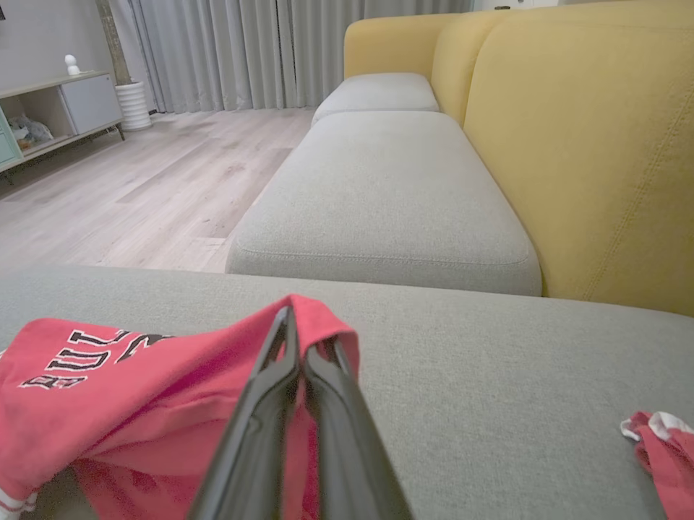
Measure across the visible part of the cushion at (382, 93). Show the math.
Actual size ≈ 56.2 cm
Opposite edges: (324, 100), (431, 89)
Apparent size = √((431 - 324)² + (100 - 89)²) = 108 px
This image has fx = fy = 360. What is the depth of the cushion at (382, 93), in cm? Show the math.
Depth = focal length · actual size / apparent size = 360 · 56.2 / 108 = 187.3 cm
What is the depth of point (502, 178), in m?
0.863
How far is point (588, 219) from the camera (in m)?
0.511
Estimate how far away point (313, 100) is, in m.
3.446
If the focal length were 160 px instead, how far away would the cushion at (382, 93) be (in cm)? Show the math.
Depth = focal length · actual size / apparent size = 160 · 56.2 / 108 = 83.3 cm
